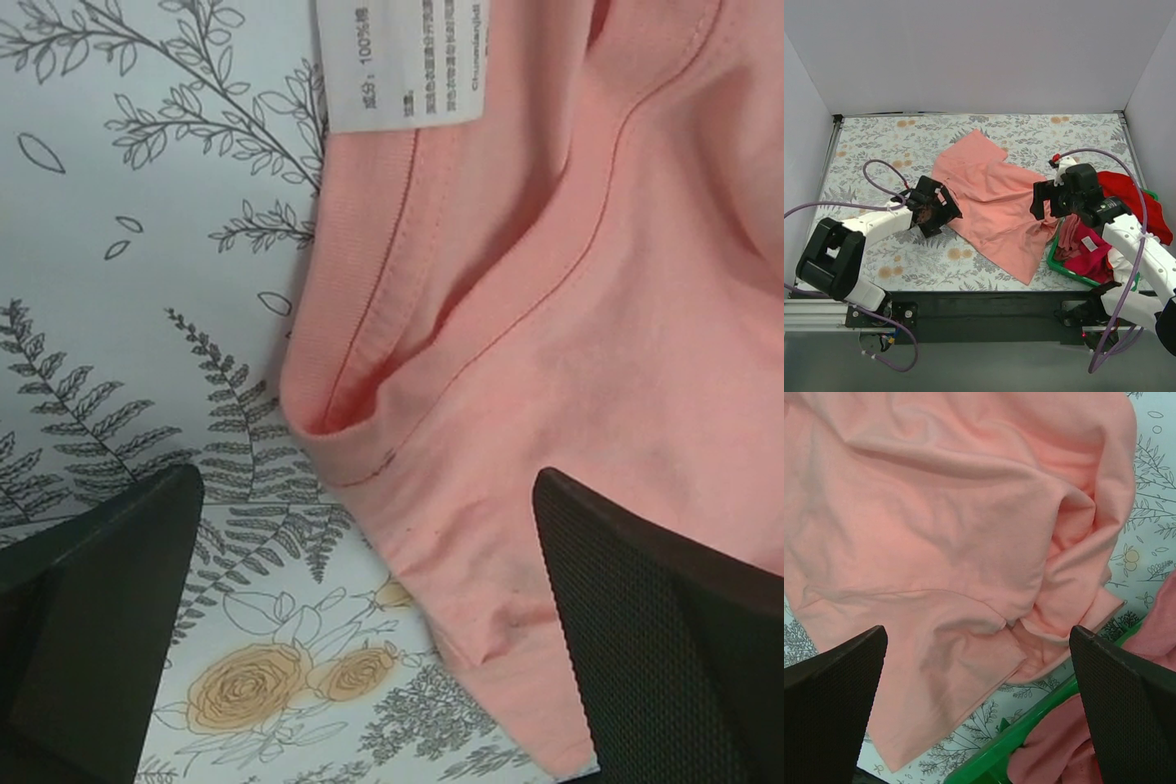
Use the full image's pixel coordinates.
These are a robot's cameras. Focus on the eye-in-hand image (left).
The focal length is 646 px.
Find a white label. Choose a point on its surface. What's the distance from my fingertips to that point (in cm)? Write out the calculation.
Where the fingertips would meet: at (361, 477), depth ≈ 14.9 cm
White label: at (405, 58), depth ≈ 12.2 cm
Forward = object depth − fingertip depth = 12.2 − 14.9 = -2.7 cm
Right of the fingertips ≈ 0.9 cm
Down from the fingertips ≈ -8.3 cm
Distance = √(forward² + right² + down²) = √((-2.7)² + 0.9² + (-8.3)²) = 8.8 cm
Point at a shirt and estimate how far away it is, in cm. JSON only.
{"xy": [643, 279], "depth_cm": 17.4}
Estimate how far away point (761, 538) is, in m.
0.255
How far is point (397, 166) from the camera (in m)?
0.134
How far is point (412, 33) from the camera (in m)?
0.120
